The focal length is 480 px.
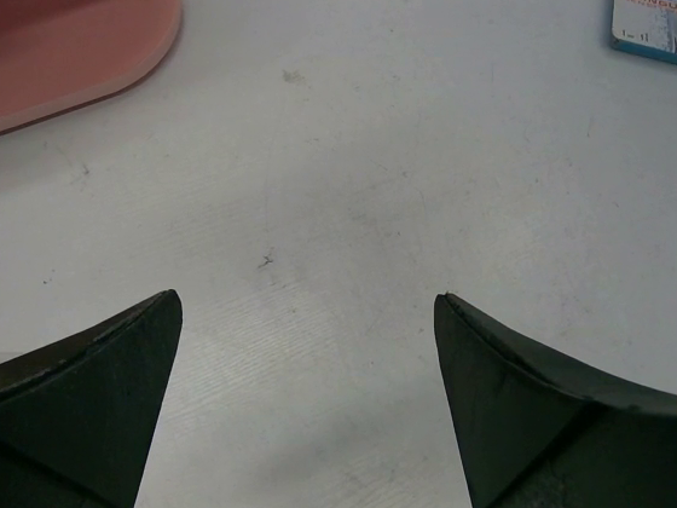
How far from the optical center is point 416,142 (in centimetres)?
41.5

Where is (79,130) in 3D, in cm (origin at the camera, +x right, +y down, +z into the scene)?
(-22.0, -10.5, 39.2)

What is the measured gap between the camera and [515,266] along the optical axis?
0.392 metres

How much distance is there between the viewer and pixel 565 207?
0.409m

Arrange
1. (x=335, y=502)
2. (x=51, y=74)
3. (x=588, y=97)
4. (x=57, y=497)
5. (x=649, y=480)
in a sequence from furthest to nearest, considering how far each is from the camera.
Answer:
(x=588, y=97) > (x=51, y=74) > (x=335, y=502) > (x=57, y=497) > (x=649, y=480)

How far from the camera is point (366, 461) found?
0.343 meters

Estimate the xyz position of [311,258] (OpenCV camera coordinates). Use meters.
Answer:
(-0.022, 0.003, 0.380)

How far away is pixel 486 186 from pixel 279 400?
0.244m

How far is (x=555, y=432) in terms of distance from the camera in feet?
0.242

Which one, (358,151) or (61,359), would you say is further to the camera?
(358,151)

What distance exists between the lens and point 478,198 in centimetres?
40.5

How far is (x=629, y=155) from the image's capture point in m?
0.428

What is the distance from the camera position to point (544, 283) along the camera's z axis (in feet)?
1.279

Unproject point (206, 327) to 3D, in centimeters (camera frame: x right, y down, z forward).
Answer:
(-10.1, 5.5, 35.9)

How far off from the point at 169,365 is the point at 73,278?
0.272 m

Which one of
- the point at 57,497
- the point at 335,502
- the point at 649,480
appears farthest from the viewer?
the point at 335,502

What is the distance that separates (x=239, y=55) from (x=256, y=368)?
0.904 feet

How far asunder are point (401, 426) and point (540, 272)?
0.550 ft

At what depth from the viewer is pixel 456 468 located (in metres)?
0.347

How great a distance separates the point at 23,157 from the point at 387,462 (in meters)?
0.377

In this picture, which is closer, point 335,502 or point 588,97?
point 335,502

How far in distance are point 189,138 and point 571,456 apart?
388mm
